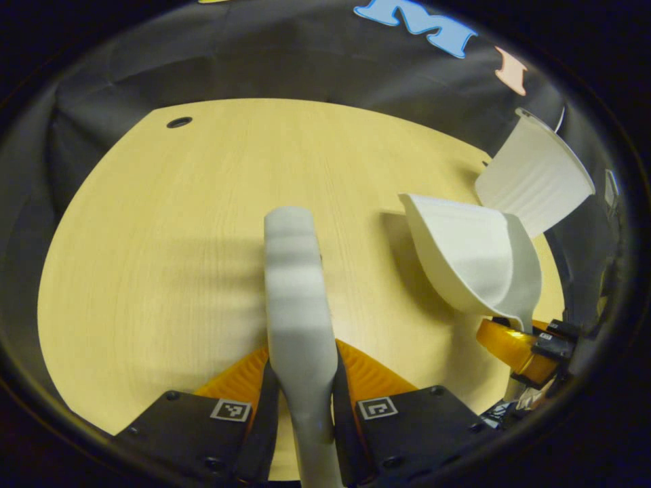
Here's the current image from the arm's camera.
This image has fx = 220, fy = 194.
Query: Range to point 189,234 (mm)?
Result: ~187 mm
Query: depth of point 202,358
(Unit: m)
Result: ~0.132 m
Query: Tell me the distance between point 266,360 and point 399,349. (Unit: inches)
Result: ~5.2 in
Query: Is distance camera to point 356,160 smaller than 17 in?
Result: yes
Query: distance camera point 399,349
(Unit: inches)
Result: ~6.9 in
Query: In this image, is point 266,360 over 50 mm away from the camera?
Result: yes
